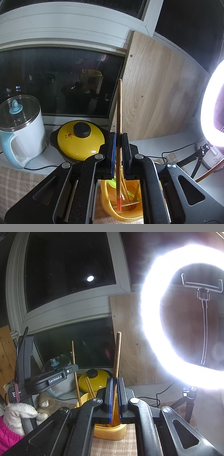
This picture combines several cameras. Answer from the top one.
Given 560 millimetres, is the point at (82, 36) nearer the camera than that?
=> yes
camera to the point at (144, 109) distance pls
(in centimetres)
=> Depth: 39.1 centimetres.
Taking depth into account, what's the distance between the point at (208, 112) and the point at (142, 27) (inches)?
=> Roughly 12.5 inches.
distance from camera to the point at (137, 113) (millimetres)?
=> Depth: 391 millimetres.
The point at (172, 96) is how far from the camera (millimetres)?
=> 408 millimetres.
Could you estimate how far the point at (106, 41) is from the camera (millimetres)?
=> Somewhere near 259 millimetres.
